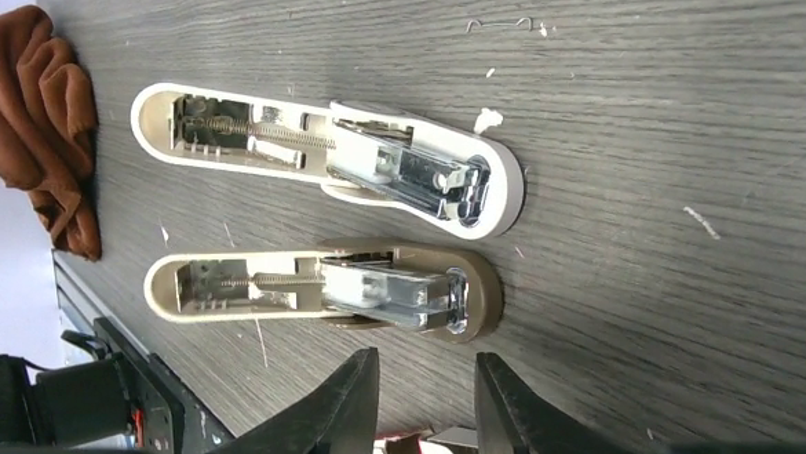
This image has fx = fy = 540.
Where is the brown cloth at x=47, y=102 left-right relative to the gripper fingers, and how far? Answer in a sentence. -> To be in line with the brown cloth, the fingertips should slide 30.0 centimeters to the left.
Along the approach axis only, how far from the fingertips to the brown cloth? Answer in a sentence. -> The along-axis distance from the fingertips to the brown cloth works out to 30.4 centimeters.
